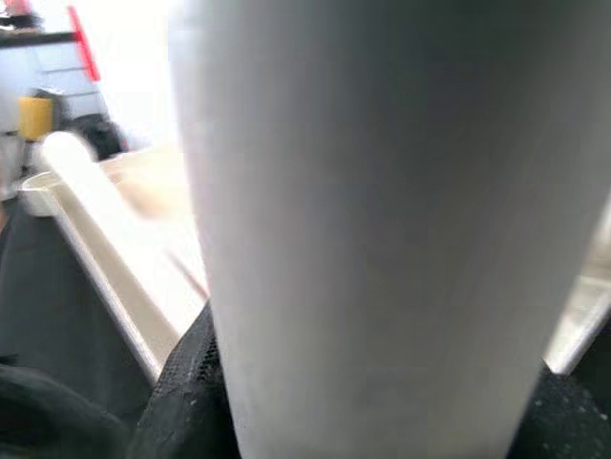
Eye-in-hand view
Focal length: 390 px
> Is pixel x=378, y=264 in excess of 2.3 cm from the lens? Reply YES or NO.
YES
> Find the distance between pixel x=160, y=401 and the camera. (in cm) No need to be exact.
6 cm
> Give an estimate of the distance between pixel x=298, y=210 and pixel x=211, y=398. (in cm) No need to be exact.
3 cm
> how far between pixel x=480, y=88 and pixel x=160, y=401
(in cm) No need to be exact.
6 cm
> Any idea how far pixel x=378, y=264 is from pixel x=501, y=61, in cm? No need to be exact.
3 cm
> How far from the camera would you say pixel x=232, y=50 is, in cm? No need to be exact.
4 cm
